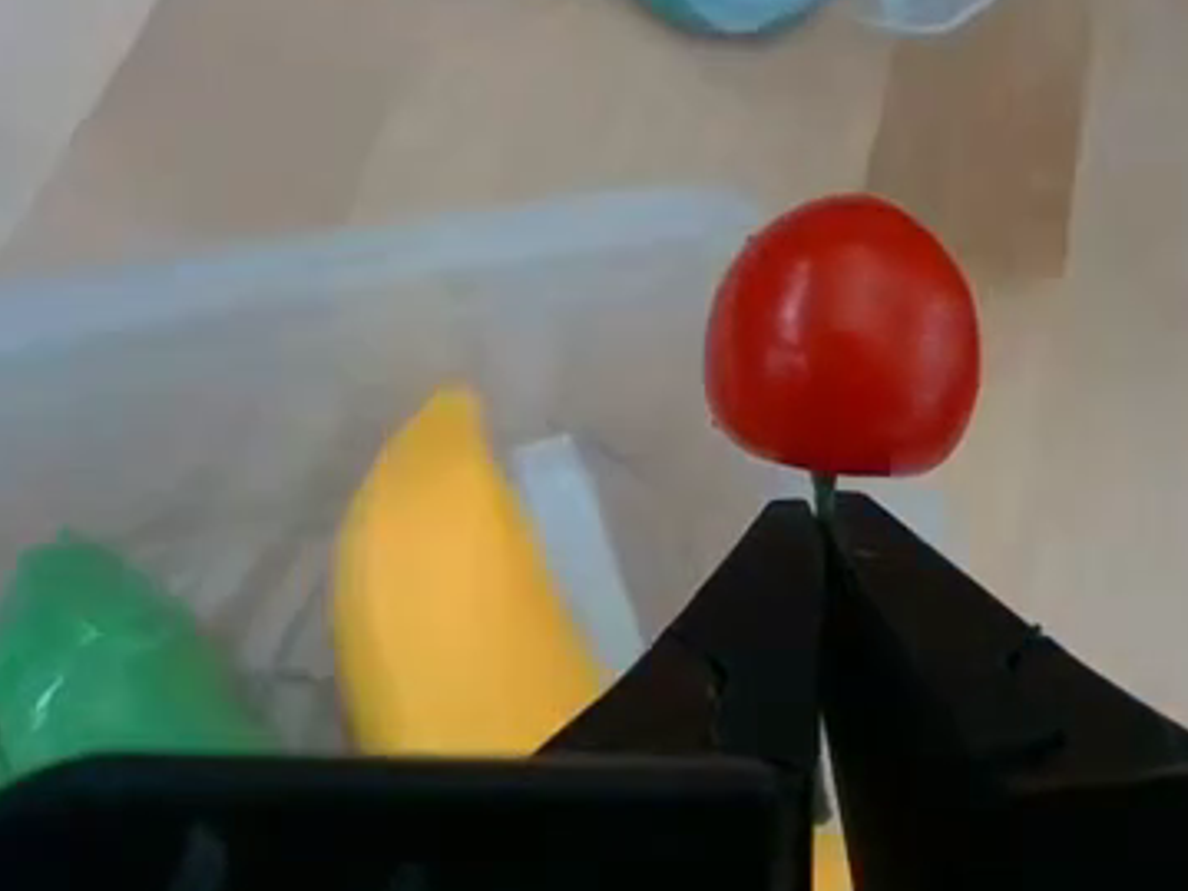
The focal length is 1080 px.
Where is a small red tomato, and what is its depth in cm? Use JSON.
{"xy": [842, 336], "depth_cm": 8.8}
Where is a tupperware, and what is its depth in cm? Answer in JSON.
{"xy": [143, 346], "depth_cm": 17.6}
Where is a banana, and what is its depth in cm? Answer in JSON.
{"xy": [441, 574], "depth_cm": 14.2}
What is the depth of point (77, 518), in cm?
16.3
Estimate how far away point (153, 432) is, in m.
0.17
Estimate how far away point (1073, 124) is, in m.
0.25
